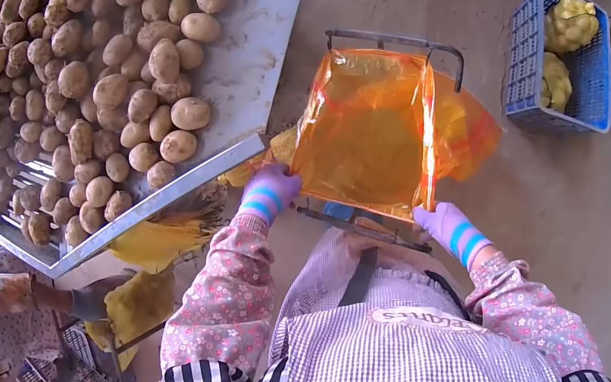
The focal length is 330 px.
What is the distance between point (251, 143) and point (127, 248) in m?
0.482

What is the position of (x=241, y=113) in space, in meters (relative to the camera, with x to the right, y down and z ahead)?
(-0.104, -0.123, 0.515)

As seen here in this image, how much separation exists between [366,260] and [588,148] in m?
1.320

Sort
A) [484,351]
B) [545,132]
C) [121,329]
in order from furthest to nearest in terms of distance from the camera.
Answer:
1. [545,132]
2. [121,329]
3. [484,351]

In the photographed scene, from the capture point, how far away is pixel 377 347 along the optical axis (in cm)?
24.7

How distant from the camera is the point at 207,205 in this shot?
74.5 cm

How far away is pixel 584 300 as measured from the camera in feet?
3.778

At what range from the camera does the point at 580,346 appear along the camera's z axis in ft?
0.795

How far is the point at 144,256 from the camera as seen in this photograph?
2.558 feet

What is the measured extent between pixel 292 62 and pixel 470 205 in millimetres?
882

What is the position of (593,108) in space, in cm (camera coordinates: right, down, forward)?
(106.5, -32.1, 87.1)

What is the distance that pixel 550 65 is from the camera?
925 mm

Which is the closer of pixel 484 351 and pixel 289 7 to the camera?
pixel 484 351

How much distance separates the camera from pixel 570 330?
26.5 centimetres

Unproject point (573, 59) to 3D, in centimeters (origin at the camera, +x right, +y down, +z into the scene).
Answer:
(108.9, -56.1, 96.2)

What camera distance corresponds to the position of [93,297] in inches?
27.12

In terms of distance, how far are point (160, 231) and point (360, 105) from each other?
490mm

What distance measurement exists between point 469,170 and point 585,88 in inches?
32.55

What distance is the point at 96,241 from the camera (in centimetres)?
50.8

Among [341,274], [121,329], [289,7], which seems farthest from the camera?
[121,329]

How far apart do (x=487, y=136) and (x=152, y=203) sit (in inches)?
32.35

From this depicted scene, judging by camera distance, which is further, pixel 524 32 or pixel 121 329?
pixel 524 32
